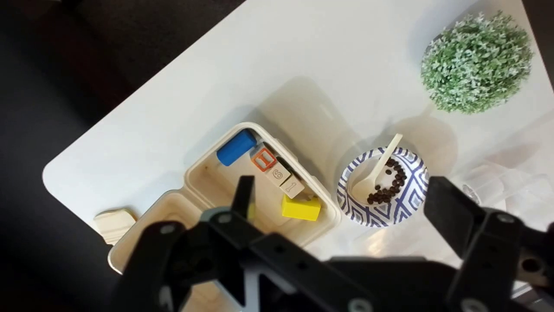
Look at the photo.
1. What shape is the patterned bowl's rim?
The rim is round.
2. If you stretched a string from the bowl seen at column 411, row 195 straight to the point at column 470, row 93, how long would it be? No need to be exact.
213 millimetres
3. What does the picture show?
A dark gripper hangs over a white table holding a container of colourful blocks, a patterned bowl with a spoon, and a leafy plant.
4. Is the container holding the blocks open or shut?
Open
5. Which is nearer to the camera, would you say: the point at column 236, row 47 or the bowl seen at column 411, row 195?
the point at column 236, row 47
